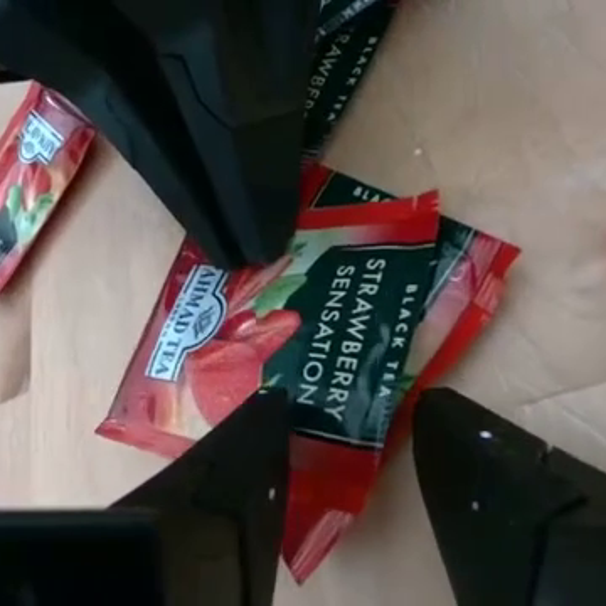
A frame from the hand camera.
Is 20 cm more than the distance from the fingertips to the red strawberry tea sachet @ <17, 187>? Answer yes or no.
Yes.
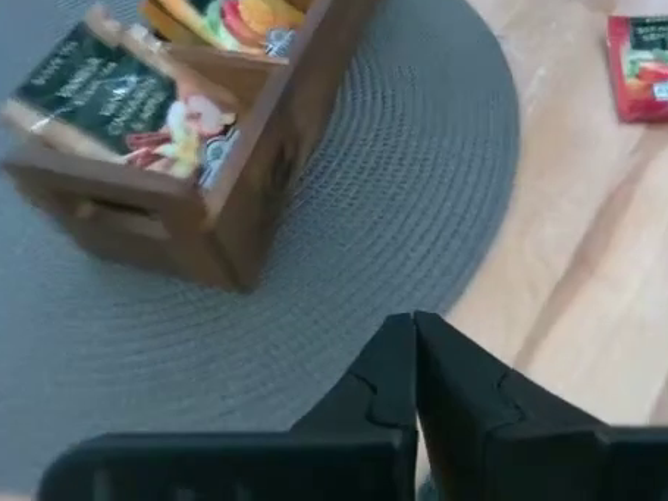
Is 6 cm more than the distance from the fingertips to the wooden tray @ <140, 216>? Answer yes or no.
No.
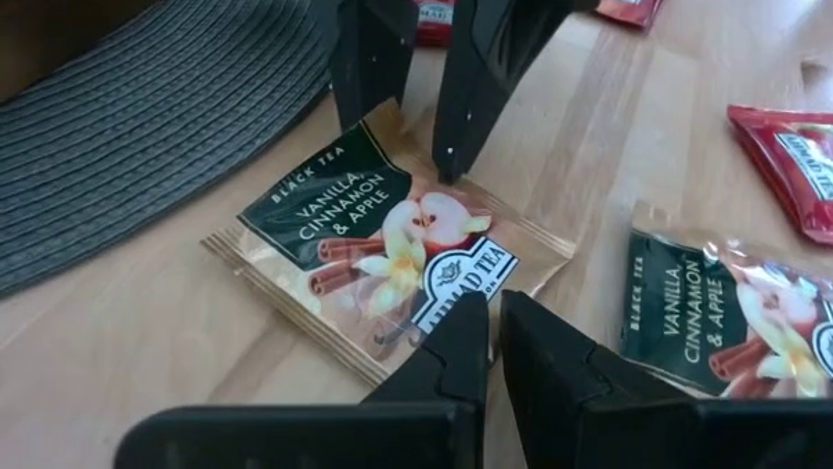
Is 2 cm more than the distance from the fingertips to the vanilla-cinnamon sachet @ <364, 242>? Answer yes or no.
No.
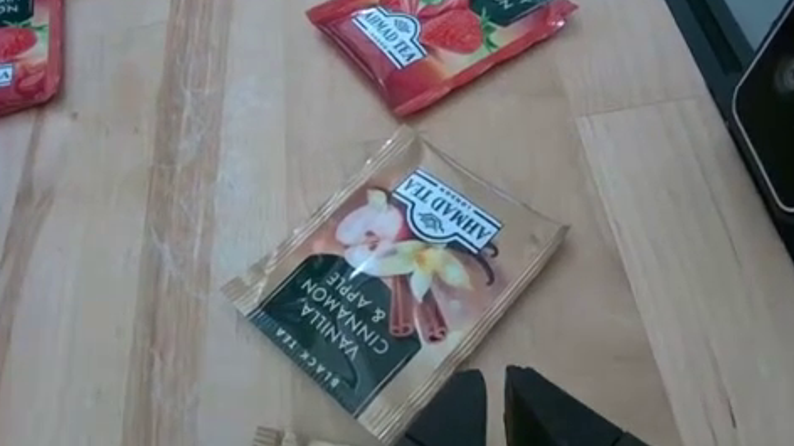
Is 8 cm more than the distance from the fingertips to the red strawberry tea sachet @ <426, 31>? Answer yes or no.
No.
